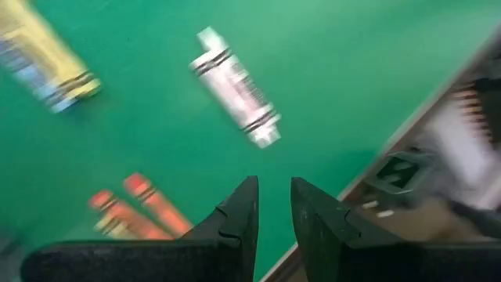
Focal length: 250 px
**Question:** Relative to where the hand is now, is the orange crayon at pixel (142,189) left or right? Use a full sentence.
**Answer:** Relative to my fingers, the orange crayon at pixel (142,189) is on my left.

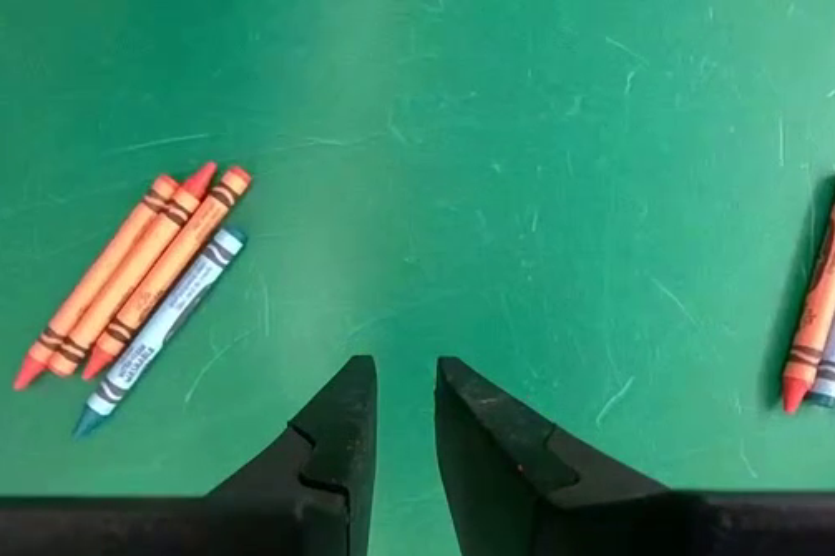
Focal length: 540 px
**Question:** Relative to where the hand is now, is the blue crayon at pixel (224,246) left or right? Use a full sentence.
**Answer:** Relative to my fingers, the blue crayon at pixel (224,246) is on my left.

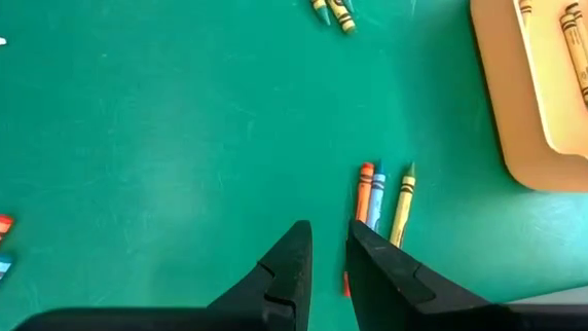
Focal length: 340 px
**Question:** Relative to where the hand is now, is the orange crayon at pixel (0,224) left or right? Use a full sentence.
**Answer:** Relative to my fingers, the orange crayon at pixel (0,224) is on my left.

